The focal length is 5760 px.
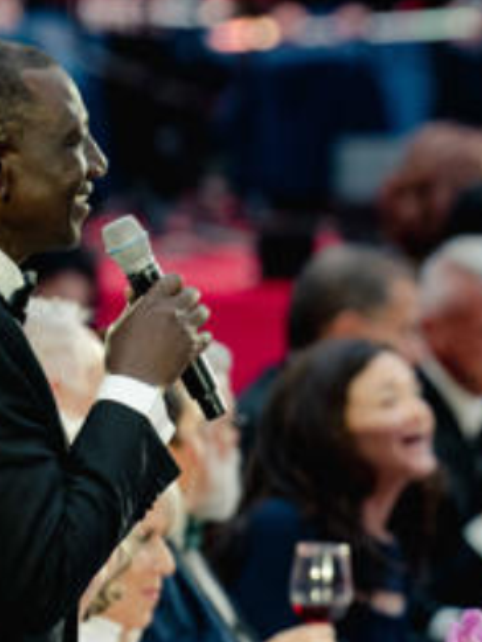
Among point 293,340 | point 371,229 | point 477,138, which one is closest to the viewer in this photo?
point 293,340

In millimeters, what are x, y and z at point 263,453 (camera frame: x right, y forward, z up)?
(39, 9780, -225)

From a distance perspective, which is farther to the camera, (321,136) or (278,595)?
(321,136)

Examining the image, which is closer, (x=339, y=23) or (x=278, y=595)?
(x=278, y=595)

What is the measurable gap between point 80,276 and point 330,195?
8.63 m

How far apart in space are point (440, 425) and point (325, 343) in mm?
2190

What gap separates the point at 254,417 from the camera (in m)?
10.7

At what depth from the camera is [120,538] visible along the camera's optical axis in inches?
244

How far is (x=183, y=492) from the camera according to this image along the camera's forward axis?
9.07m

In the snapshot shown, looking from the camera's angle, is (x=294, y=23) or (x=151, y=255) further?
(x=294, y=23)

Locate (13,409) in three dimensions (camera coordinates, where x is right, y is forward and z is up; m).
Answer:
(-0.24, 6.09, -0.09)

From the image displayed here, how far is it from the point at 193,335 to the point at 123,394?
98mm

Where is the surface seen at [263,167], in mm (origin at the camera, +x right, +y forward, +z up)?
(85, 21436, 571)

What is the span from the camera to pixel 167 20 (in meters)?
21.4

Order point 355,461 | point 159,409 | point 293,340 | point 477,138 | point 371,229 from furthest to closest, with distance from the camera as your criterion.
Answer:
1. point 371,229
2. point 477,138
3. point 293,340
4. point 355,461
5. point 159,409

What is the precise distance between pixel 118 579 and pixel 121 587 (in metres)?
0.02

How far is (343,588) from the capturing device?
8.46m

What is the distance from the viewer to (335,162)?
69.9ft

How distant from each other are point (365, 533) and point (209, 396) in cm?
344

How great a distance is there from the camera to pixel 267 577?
962 cm

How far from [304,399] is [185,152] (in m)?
13.5

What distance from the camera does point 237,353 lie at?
55.0 feet

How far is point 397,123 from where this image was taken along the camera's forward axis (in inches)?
852
